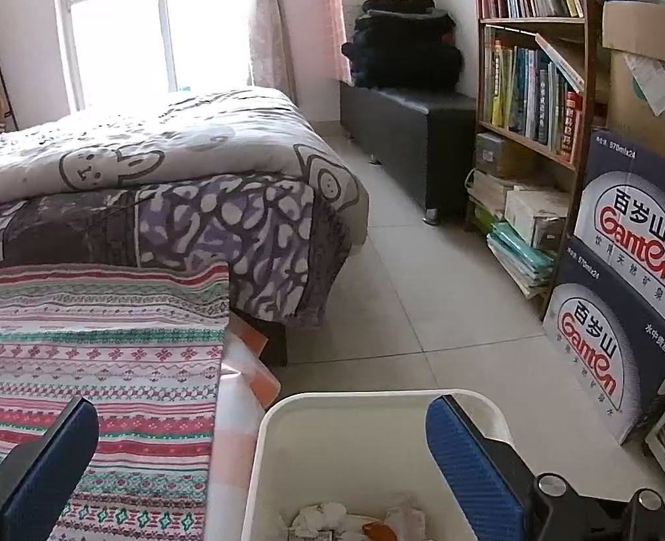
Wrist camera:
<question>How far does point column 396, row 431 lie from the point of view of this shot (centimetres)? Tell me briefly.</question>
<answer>The camera sees point column 396, row 431 at a depth of 38.0 cm.</answer>
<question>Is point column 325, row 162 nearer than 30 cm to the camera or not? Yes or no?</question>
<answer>No</answer>
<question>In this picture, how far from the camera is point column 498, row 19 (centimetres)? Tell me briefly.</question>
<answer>The z-distance from the camera to point column 498, row 19 is 87.6 cm.</answer>
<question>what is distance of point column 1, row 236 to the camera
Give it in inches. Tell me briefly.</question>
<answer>The range from the camera to point column 1, row 236 is 21.1 in.</answer>
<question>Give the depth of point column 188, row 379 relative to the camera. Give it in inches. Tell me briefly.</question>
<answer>Measured from the camera, point column 188, row 379 is 14.9 in away.</answer>
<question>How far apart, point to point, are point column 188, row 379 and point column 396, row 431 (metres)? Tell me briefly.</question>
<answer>The distance separating point column 188, row 379 and point column 396, row 431 is roughly 0.216 m.</answer>
